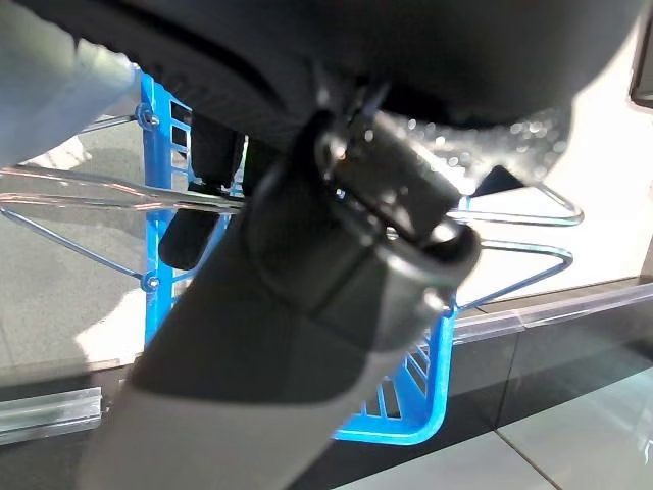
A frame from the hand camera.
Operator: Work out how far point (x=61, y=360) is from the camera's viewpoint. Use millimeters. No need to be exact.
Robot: 511
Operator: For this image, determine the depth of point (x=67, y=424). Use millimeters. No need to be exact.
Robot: 407
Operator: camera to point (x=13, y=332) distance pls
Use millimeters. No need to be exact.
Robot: 486
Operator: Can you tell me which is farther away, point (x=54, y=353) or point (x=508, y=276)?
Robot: point (x=508, y=276)
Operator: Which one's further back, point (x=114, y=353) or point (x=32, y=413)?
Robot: point (x=114, y=353)
